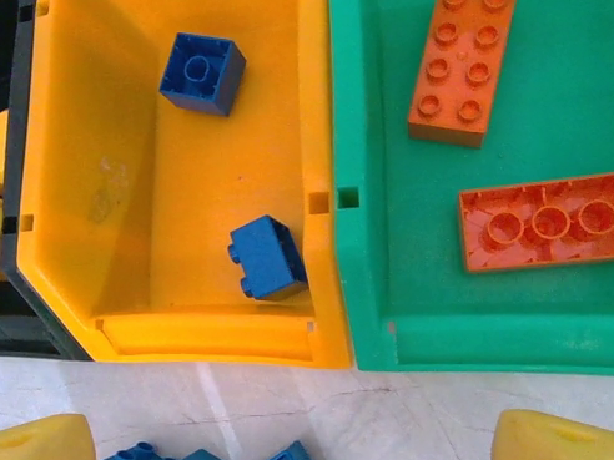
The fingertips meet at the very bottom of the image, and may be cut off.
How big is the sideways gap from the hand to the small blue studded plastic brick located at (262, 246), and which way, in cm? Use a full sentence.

Compared with the fingertips, the small blue studded plastic brick located at (262, 246) sits off to the side by 1.1cm to the left.

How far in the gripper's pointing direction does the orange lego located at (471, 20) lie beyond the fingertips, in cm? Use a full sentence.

Only counting the approach direction, the orange lego located at (471, 20) is forward of the fingertip plane by 15.7cm.

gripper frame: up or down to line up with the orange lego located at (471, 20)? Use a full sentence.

To aim directly at the orange lego located at (471, 20), the end effector must shift, in its own frame, up.

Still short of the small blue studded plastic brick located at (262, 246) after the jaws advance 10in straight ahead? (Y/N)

N.

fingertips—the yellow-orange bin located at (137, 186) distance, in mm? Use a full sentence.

The yellow-orange bin located at (137, 186) lies roughly 183mm from the fingertips.

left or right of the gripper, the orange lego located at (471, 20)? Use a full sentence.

The lateral correction needed for the orange lego located at (471, 20) is to the right.

